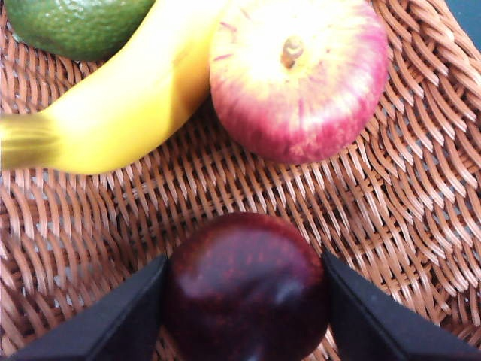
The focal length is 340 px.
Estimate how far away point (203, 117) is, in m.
0.185
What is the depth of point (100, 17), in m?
0.156
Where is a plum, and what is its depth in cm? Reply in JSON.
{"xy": [247, 286], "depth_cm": 9.9}
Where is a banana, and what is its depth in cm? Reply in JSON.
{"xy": [113, 113], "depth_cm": 13.0}
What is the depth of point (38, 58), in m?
0.177
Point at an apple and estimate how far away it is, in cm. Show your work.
Position in the image: (300, 75)
Edges: (210, 81), (386, 81)
Size in pixels = 386 − 210 = 176 px
Real size ≈ 6.4 cm
Distance from the camera = focal length × real size ÷ size in pixels = 340 × 6.4 ÷ 176 = 12.4 cm
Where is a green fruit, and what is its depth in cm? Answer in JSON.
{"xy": [76, 25], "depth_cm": 15.7}
